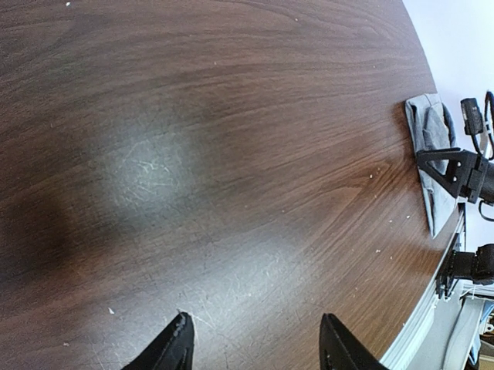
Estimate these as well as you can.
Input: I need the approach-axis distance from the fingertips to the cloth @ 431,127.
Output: approximately 12.3 in
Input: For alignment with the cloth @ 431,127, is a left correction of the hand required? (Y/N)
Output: N
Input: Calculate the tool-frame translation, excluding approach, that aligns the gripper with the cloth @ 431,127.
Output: right by 11.6 in, up by 1.5 in
